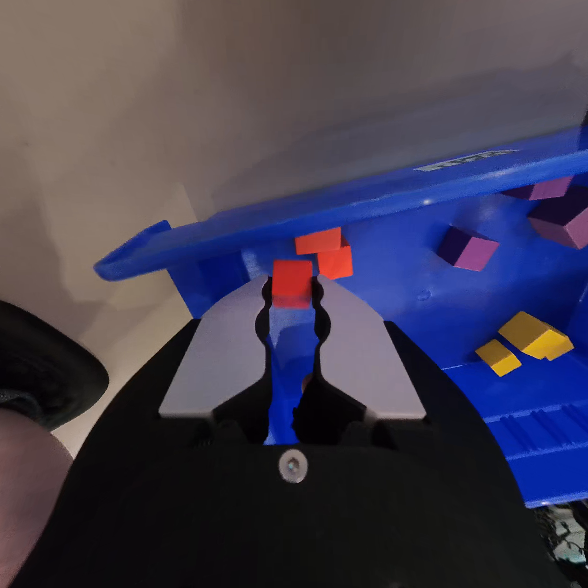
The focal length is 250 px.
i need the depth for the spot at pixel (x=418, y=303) 194mm.
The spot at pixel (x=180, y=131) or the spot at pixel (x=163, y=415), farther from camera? The spot at pixel (x=180, y=131).
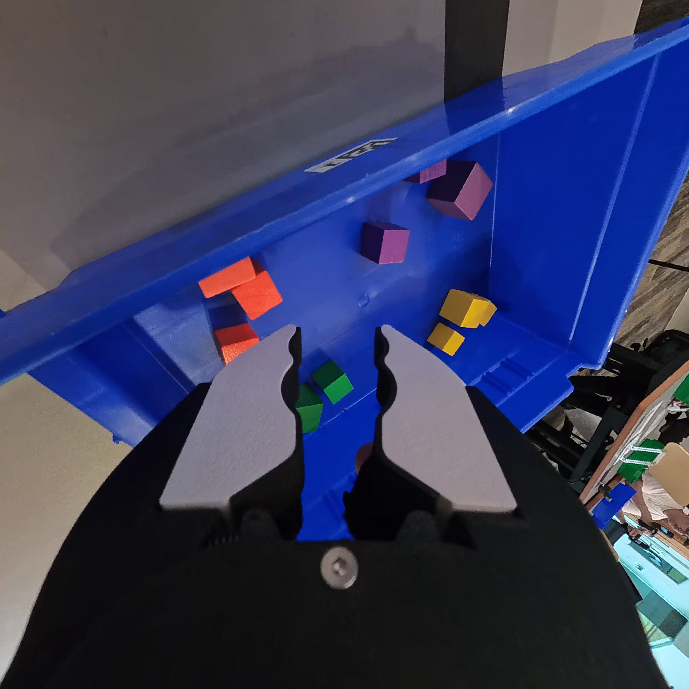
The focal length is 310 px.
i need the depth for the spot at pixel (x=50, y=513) 181mm.
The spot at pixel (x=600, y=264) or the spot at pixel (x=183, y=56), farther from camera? The spot at pixel (x=600, y=264).
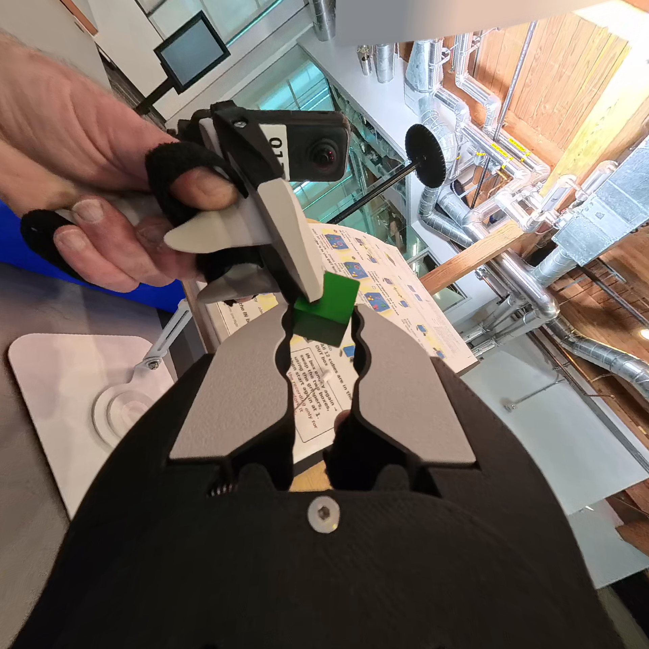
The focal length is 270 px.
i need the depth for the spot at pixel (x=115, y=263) 147mm.
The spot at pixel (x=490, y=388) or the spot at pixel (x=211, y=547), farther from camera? The spot at pixel (x=490, y=388).
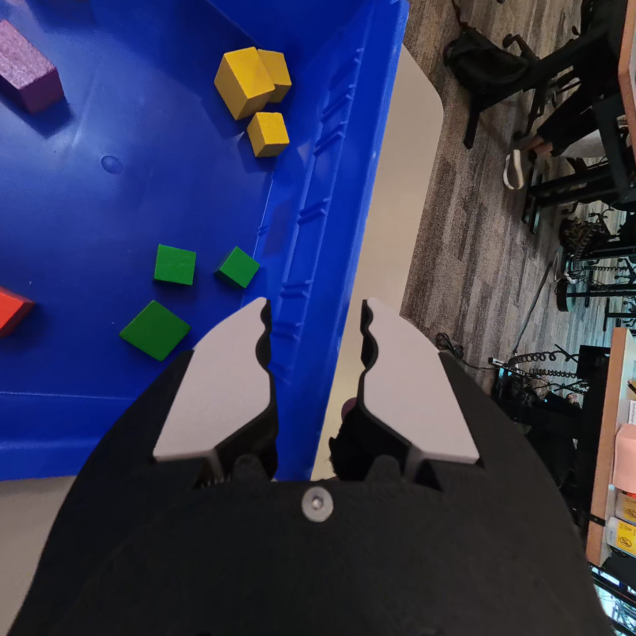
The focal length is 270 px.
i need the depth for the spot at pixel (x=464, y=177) 1721mm.
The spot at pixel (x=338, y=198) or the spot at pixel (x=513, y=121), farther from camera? The spot at pixel (x=513, y=121).
